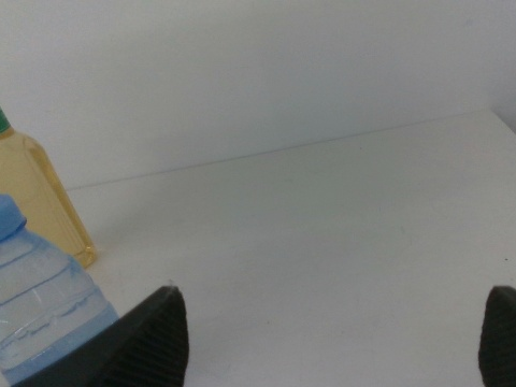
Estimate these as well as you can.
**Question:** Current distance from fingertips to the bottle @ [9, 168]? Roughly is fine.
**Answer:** 16in

